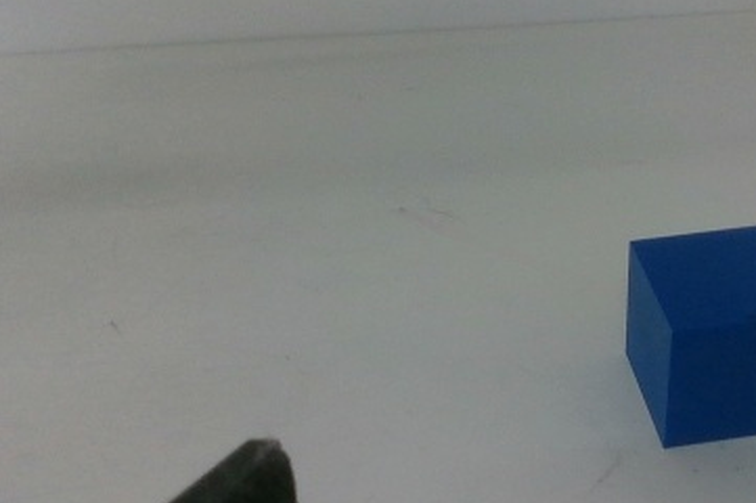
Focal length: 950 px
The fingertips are 14 centimetres off the table.
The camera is 23 centimetres above the table.
